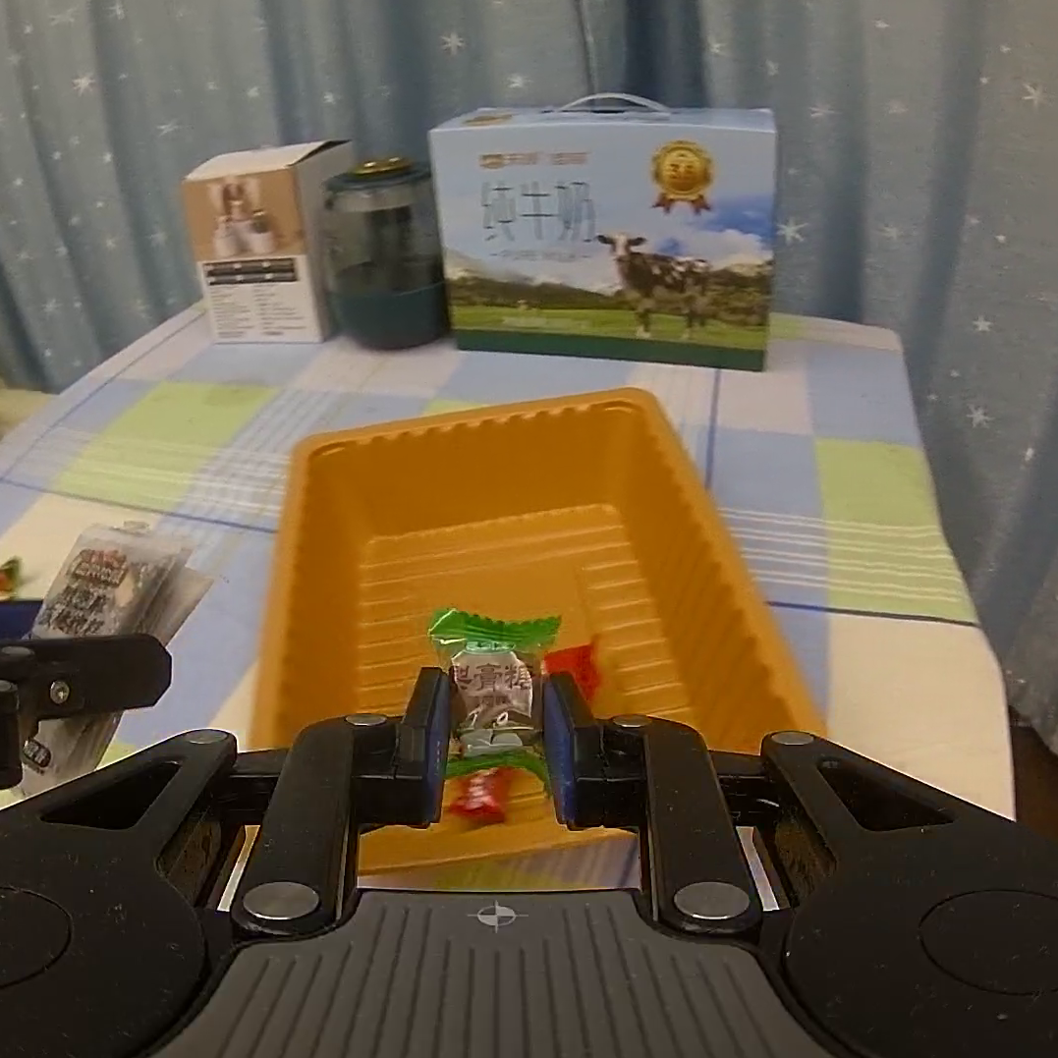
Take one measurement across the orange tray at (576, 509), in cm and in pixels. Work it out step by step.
Actual span ~ 21.9 cm
Edge pixels: (273, 567), (746, 570)
Apparent span = sqrt((746 - 273)**2 + (570 - 567)**2) = 473 px
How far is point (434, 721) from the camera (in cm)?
11.1
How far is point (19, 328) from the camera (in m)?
1.22
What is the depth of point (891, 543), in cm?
40.2
